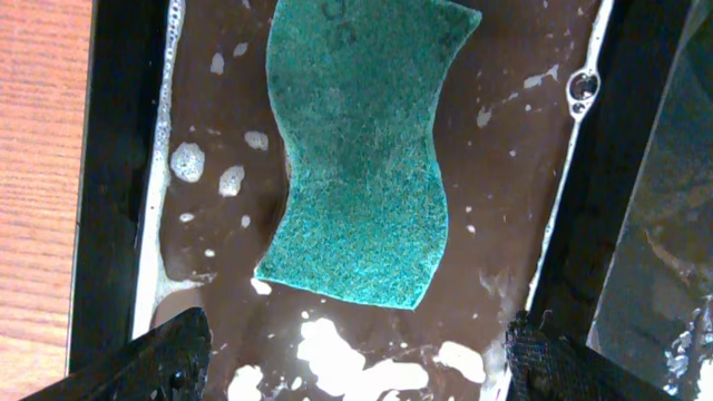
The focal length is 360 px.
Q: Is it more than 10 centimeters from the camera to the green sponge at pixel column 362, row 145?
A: Yes
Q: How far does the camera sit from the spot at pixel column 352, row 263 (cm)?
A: About 15.9 centimeters
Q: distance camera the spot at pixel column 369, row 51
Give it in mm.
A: About 145 millimeters
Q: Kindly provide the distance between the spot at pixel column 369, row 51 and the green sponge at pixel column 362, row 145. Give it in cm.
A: About 3.7 centimeters
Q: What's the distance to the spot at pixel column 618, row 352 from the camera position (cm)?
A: About 17.8 centimeters
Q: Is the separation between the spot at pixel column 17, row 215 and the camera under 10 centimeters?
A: No
